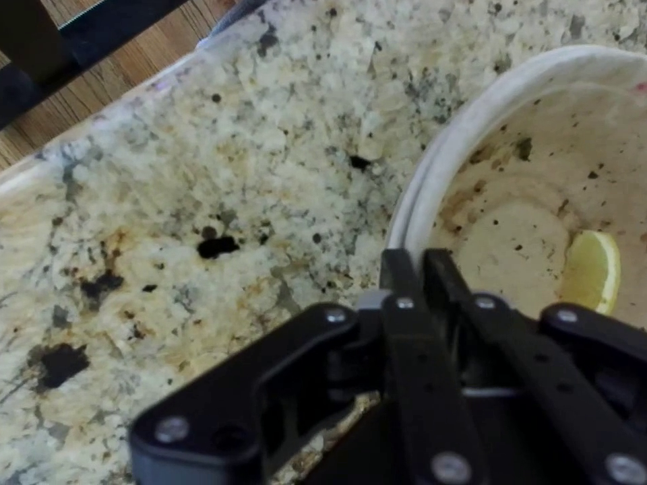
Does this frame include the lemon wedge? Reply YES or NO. YES
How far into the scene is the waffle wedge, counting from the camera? The camera can't see the waffle wedge from here.
